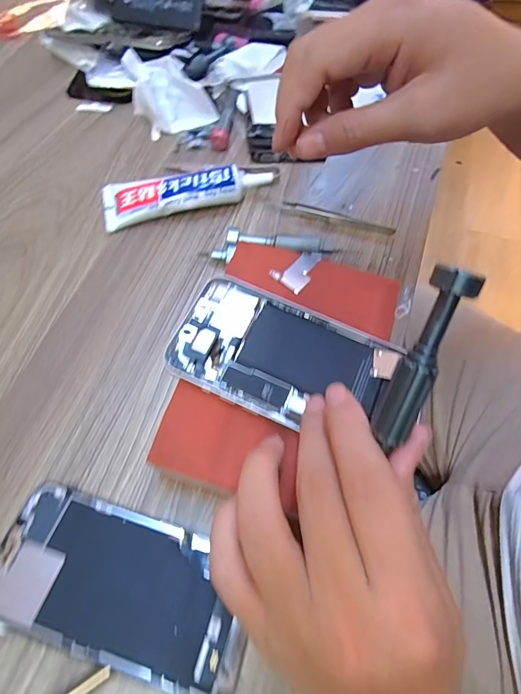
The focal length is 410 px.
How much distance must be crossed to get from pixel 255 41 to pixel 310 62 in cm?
27.1

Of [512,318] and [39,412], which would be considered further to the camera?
[512,318]

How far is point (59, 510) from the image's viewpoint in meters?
0.238

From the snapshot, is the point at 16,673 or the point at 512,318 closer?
the point at 16,673

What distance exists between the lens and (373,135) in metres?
0.232

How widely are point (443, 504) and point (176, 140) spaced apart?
0.442 meters

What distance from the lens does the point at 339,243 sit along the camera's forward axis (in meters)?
0.334

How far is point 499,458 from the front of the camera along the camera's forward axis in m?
0.430

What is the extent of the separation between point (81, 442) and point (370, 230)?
273 mm

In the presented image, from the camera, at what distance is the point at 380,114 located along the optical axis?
0.737ft

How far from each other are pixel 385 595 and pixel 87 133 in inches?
16.89

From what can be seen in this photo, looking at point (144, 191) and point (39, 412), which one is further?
point (144, 191)

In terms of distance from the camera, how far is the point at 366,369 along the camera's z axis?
24.0 cm

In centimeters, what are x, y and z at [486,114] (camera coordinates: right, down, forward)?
(12.4, -12.7, 22.0)

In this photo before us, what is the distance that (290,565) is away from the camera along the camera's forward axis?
157mm

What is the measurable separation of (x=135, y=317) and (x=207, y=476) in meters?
0.136

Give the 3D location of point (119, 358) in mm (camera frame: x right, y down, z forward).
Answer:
(-99, 8, 283)

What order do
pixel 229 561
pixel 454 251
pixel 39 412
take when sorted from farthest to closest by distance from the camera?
1. pixel 454 251
2. pixel 39 412
3. pixel 229 561

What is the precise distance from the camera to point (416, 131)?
0.227m

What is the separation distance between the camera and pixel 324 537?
16.4 cm

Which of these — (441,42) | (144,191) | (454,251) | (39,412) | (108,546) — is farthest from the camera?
(454,251)

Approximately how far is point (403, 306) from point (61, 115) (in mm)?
369

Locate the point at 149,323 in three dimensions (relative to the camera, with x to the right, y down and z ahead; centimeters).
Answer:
(-8.1, -1.8, 29.6)
